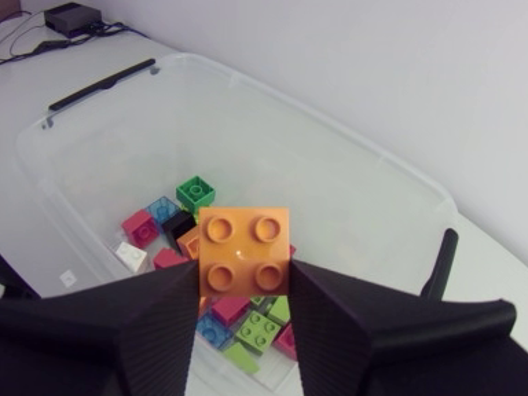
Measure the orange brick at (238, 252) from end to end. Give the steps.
True size ≈ 3.0 cm
Edges: (200, 252), (289, 252)
Size in the image = 289 − 200 = 89 px
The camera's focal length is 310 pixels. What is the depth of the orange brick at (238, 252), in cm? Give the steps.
Distance from the camera = focal length × true size ÷ size in the image = 310 × 3.0 ÷ 89 = 10.4 cm
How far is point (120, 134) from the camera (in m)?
0.26
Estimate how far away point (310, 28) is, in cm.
46.6
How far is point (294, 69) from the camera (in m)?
0.53
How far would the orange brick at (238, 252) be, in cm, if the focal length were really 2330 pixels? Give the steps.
Distance from the camera = focal length × true size ÷ size in the image = 2330 × 3.0 ÷ 89 = 78.5 cm
